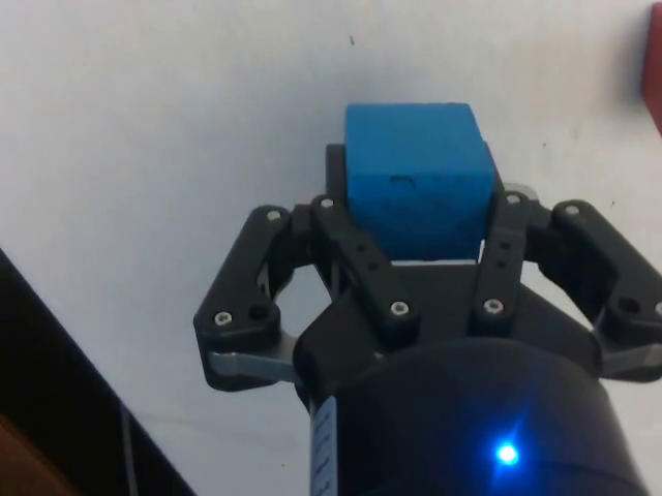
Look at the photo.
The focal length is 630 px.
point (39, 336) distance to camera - 578 millimeters.
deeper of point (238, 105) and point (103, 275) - Point (103, 275).
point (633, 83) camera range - 331 millimeters.
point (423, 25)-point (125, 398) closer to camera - Point (423, 25).
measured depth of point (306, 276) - 452 millimeters.
